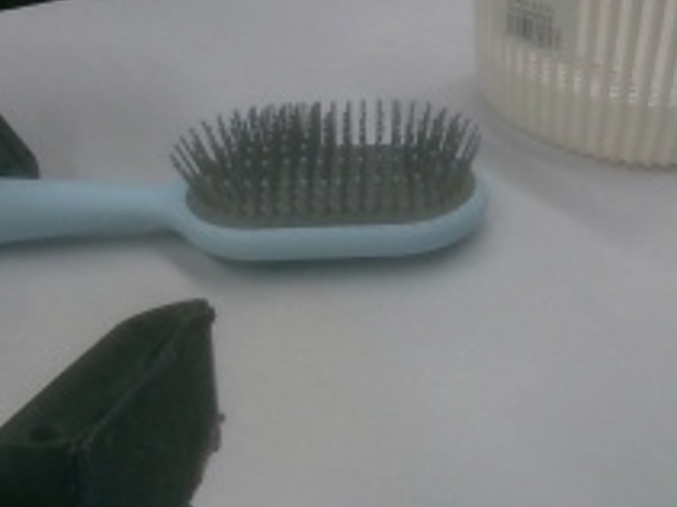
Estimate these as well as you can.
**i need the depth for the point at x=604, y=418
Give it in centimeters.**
Maybe 19.3 centimeters.

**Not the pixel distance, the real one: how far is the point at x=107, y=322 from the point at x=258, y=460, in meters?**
It's about 0.083 meters.

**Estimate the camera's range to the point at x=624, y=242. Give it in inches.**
Depth: 10.1 inches.

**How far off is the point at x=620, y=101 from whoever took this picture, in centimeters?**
It's roughly 28.1 centimeters from the lens.

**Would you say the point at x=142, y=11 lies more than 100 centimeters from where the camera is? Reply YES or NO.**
NO

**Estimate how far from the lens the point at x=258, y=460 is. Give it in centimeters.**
It's 19.5 centimeters away.

